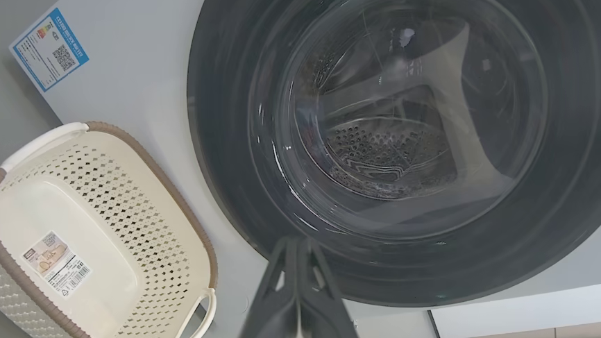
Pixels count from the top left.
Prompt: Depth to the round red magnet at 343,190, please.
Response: This photo doesn't show any round red magnet.

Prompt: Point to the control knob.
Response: I don't see the control knob anywhere in the frame.

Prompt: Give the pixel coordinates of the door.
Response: 422,115

